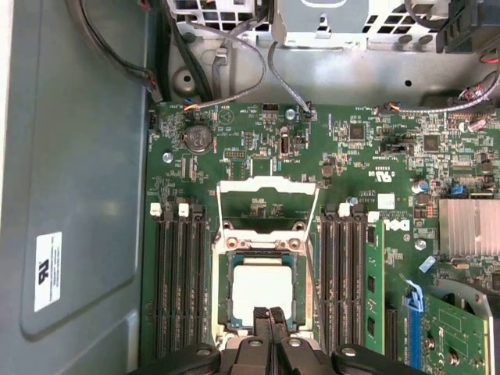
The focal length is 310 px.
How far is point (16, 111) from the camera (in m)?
0.109
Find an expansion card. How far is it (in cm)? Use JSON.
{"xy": [437, 328], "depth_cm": 20.1}
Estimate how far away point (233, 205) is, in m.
0.237
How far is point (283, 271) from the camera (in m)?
0.225
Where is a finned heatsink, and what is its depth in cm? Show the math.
Location: (469, 226)
Edge pixels: (469, 199), (469, 255)
Size in pixels = 255 − 199 = 56 px
Real size ≈ 4.1 cm
Distance = focal length × real size / size in pixels = 310 × 4.1 / 56 = 22.7 cm
